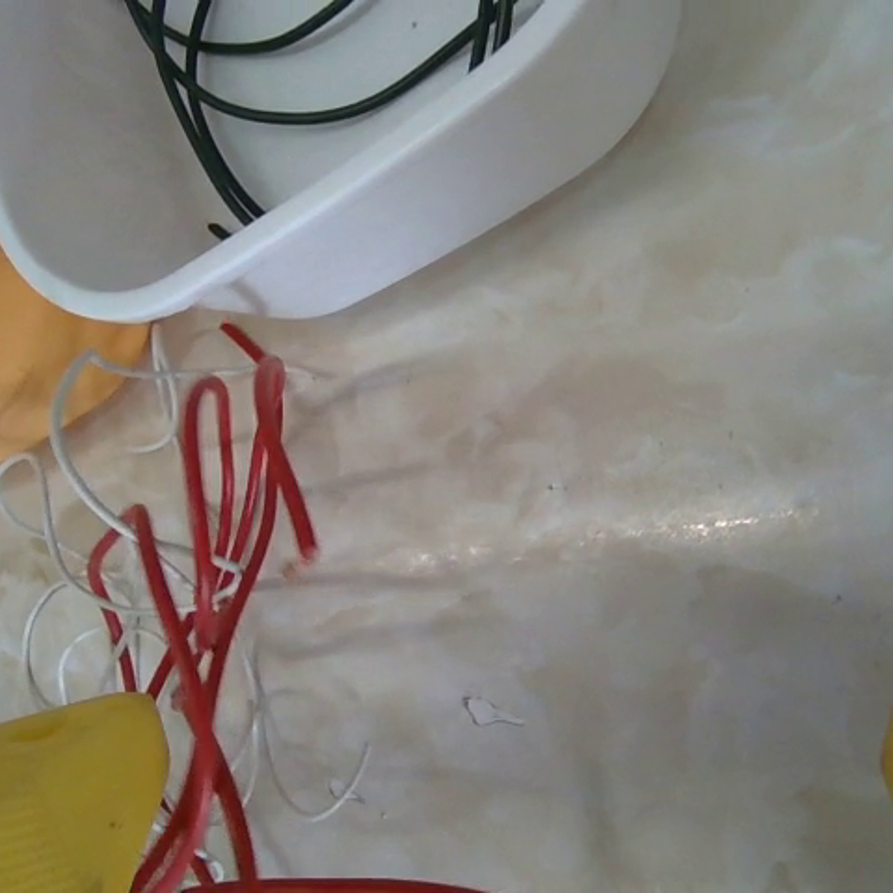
claw tip to the white plastic tub near (101, 199) distance (m) ... 0.171
